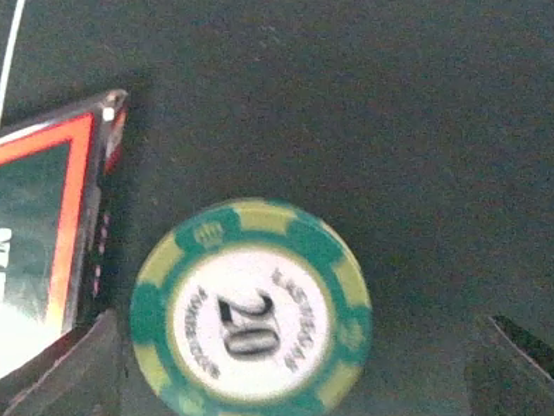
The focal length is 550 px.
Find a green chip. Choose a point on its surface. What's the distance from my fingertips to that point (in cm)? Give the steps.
Where the fingertips would meet: at (296, 346), depth ≈ 9.6 cm
Green chip: at (250, 310), depth ≈ 9.0 cm
Forward = object depth − fingertip depth = 9.0 − 9.6 = -0.6 cm
Right of the fingertips ≈ -0.8 cm
Down from the fingertips ≈ -0.8 cm
Straight-line distance = √(forward² + right² + down²) = √((-0.6)² + (-0.8)² + (-0.8)²) = 1.3 cm
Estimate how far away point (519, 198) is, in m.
0.104
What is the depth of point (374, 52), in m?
0.100
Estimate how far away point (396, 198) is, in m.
0.104
